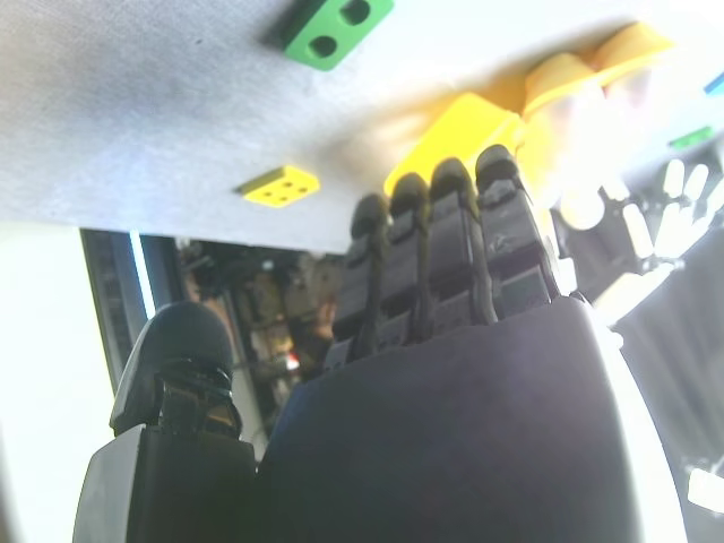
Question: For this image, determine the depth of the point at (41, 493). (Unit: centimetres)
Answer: Around 33 cm.

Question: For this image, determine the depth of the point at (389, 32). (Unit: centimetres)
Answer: Around 16 cm.

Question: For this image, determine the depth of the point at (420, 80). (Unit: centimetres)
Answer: Around 20 cm.

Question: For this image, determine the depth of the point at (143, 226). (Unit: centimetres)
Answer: Around 27 cm.

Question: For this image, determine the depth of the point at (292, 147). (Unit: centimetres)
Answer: Around 22 cm.

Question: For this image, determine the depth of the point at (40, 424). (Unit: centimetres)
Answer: Around 34 cm.

